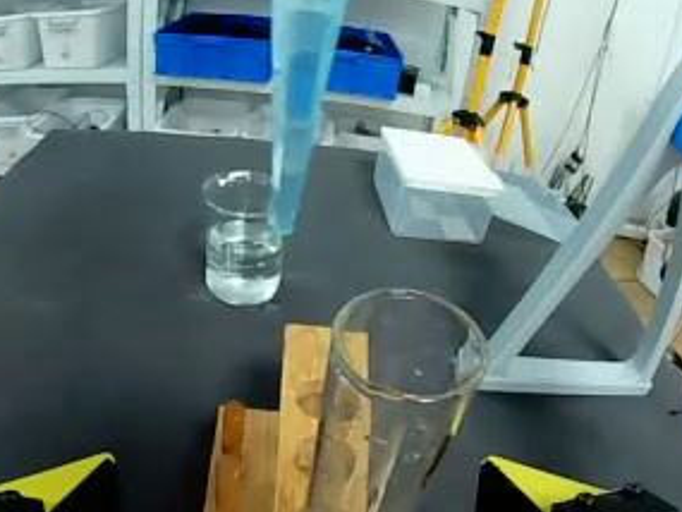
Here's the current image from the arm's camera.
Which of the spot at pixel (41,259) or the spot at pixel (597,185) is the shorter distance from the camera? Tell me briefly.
The spot at pixel (41,259) is closer to the camera.

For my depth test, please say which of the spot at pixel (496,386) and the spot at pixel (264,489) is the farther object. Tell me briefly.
I think the spot at pixel (496,386).

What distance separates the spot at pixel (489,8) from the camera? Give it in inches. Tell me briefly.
59.6 in from the camera.

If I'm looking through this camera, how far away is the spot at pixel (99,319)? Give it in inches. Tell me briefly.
13.2 in or so.

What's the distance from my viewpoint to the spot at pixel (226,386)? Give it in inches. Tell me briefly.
Roughly 12.1 in.

